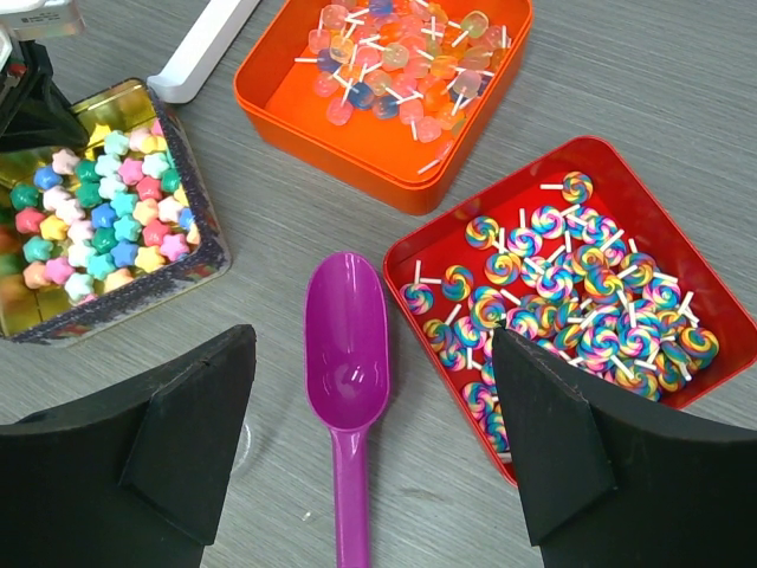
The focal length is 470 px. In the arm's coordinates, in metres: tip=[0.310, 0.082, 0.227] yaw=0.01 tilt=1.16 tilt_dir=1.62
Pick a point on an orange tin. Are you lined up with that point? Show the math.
Orange tin: pixel (350, 156)
Going straight down, the gripper lands at: (402, 384)
Offset right in the image ≈ -0.033 m
Offset up in the image ≈ 0.158 m
Image right, in the arm's axes = (cos(yaw), sin(yaw)) = (cos(0.01), sin(0.01)) = (1.000, 0.010)
Image up, in the arm's axes = (-sin(yaw), cos(yaw)) = (-0.010, 1.000)
Move = offset right × image right + offset up × image up = -0.033 × (1.000, 0.010) + 0.158 × (-0.010, 1.000) = (-0.035, 0.158) m
Target = tip + move = (0.310, 0.082) + (-0.035, 0.158) = (0.275, 0.240) m
Distance to move = √((-0.035)² + 0.158²) = 0.162 m
Lined up (within 0.02 m)? 0.162 ≥ 0.02, so no
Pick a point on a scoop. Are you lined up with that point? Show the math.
Scoop: pixel (345, 307)
Going straight down, the gripper lands at: (402, 384)
Offset right in the image ≈ -0.037 m
Offset up in the image ≈ 0.051 m
Image right, in the arm's axes = (cos(yaw), sin(yaw)) = (cos(0.01), sin(0.01)) = (1.000, 0.010)
Image up, in the arm's axes = (-sin(yaw), cos(yaw)) = (-0.010, 1.000)
Move = offset right × image right + offset up × image up = -0.037 × (1.000, 0.010) + 0.051 × (-0.010, 1.000) = (-0.038, 0.051) m
Target = tip + move = (0.310, 0.082) + (-0.038, 0.051) = (0.272, 0.133) m
Distance to move = √((-0.038)² + 0.051²) = 0.064 m
Lined up (within 0.02 m)? 0.064 ≥ 0.02, so no
